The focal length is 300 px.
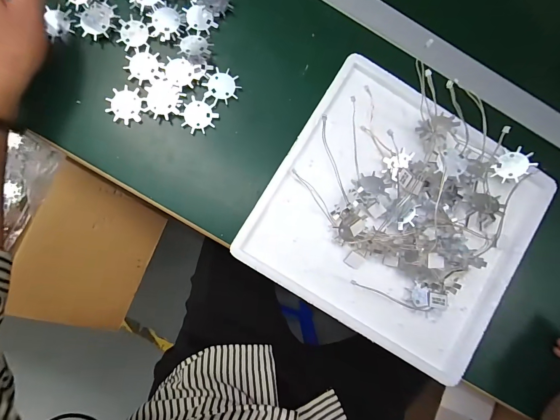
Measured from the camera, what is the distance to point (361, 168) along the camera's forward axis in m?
0.316

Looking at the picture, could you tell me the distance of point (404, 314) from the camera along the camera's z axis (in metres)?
0.314

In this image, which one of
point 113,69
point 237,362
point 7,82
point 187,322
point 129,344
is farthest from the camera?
point 129,344

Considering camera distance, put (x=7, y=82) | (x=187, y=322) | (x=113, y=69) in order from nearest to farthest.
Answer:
(x=7, y=82), (x=113, y=69), (x=187, y=322)

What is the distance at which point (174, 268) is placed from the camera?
1014mm

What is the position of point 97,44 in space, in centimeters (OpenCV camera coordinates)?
(-19.4, -17.5, 31.4)

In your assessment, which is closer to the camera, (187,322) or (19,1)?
(19,1)

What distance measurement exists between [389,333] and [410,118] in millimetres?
234

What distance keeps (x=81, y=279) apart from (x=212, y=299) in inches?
9.98

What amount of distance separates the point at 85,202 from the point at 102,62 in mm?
302

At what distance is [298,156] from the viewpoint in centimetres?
30.9

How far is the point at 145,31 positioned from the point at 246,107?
0.133 metres

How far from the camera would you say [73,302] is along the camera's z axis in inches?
21.47

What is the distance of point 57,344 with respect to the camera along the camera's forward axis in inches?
35.45

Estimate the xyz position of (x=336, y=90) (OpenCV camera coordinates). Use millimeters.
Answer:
(60, -127, 315)

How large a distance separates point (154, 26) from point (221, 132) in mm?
131

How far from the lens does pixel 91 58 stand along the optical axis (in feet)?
1.031

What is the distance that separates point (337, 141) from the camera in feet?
1.056

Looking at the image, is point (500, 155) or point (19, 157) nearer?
point (500, 155)

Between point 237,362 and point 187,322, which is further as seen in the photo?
point 187,322

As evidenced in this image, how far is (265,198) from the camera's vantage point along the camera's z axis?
301 millimetres

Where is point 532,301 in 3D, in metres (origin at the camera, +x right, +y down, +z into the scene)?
(0.305, 0.110, 0.359)

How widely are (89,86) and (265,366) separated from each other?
1.454 feet
